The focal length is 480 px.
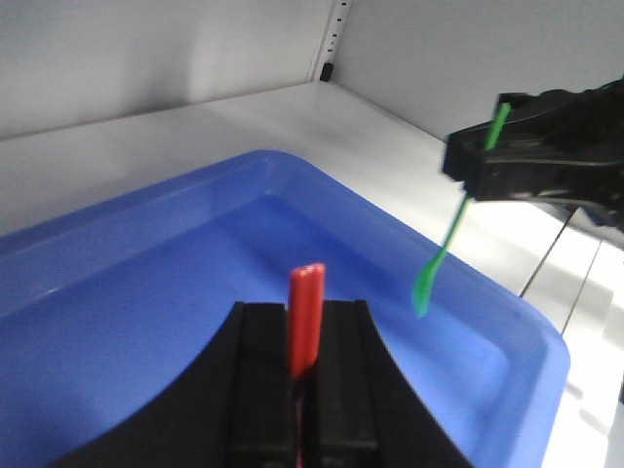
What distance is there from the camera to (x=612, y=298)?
41.7 cm

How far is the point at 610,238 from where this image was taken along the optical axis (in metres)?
0.507

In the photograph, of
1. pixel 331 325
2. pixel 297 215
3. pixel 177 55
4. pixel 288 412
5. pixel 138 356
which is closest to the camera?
pixel 288 412

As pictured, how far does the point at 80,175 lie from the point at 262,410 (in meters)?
0.322

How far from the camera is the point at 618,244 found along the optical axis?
50.2 cm

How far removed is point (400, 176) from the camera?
490mm

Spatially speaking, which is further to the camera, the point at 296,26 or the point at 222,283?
the point at 296,26

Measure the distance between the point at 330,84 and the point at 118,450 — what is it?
629 millimetres

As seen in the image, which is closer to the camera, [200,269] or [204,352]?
[204,352]

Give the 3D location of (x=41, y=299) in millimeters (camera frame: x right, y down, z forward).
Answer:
(-136, 46, 253)

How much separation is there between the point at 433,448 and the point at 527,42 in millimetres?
541

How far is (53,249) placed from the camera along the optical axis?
0.256 metres

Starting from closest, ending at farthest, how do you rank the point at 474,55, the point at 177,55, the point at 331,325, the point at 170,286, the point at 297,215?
1. the point at 331,325
2. the point at 170,286
3. the point at 297,215
4. the point at 177,55
5. the point at 474,55

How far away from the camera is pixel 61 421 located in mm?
208

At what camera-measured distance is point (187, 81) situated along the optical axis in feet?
1.585

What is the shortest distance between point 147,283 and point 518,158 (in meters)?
0.208

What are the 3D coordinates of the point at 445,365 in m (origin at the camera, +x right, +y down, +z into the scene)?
(0.087, 0.092, 0.293)

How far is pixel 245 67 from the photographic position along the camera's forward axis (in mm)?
539

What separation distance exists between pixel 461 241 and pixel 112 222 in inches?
11.31

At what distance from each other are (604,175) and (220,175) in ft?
0.764

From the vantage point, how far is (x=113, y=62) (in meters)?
0.407

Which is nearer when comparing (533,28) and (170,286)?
(170,286)

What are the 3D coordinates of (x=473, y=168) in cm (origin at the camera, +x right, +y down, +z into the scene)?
(7.9, -2.1, 22.3)
